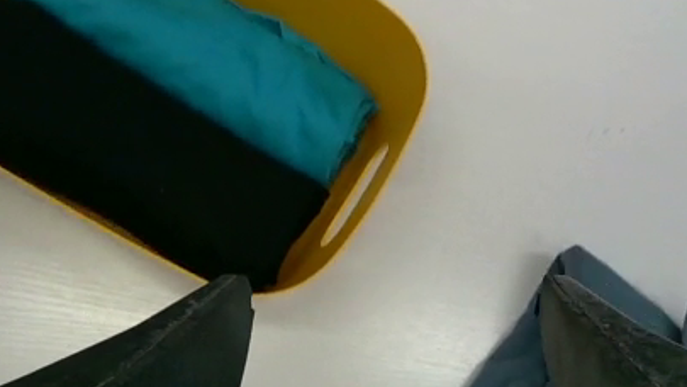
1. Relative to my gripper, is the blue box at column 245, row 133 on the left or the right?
I don't see a blue box.
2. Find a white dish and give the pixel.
I don't see a white dish.
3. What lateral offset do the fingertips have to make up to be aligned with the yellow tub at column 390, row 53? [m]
0.013 meters to the left
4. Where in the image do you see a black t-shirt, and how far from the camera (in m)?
column 95, row 138, 0.406 meters
